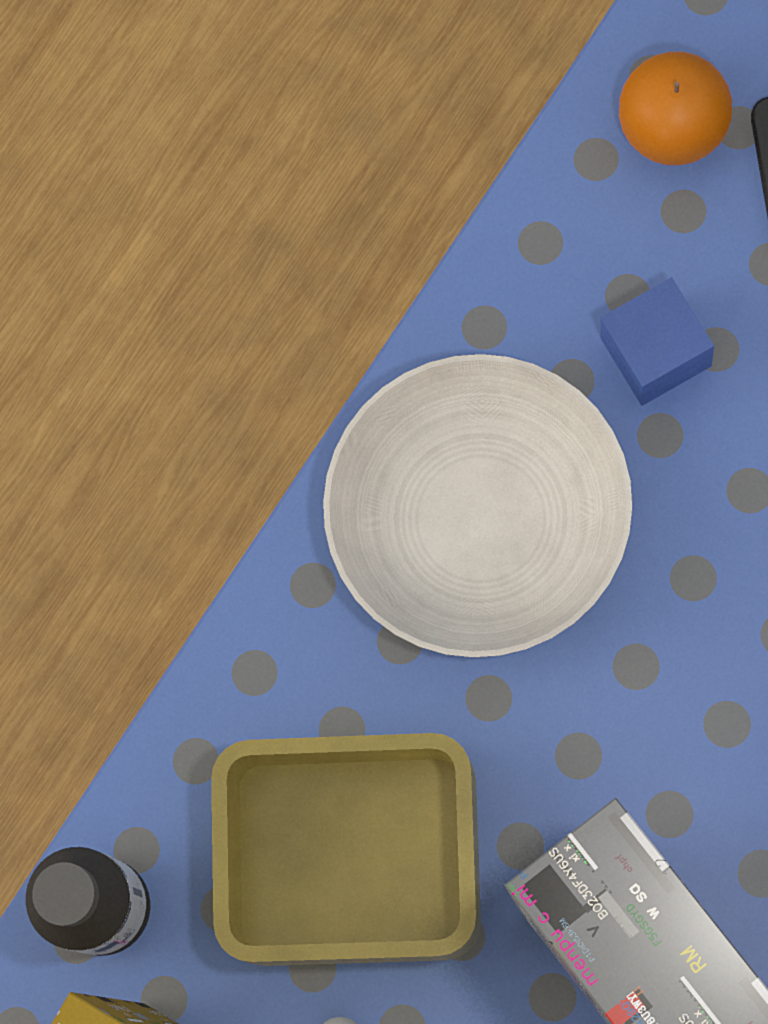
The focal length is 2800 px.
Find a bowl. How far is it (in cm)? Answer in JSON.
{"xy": [477, 505], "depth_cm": 146.4}
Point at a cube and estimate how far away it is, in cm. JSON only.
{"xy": [656, 341], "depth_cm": 143.4}
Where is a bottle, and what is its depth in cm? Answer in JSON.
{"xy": [87, 902], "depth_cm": 133.9}
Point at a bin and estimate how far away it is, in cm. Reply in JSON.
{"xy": [345, 850], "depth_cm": 143.5}
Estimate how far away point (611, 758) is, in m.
1.436
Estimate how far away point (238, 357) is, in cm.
241.0
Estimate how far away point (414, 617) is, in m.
1.437
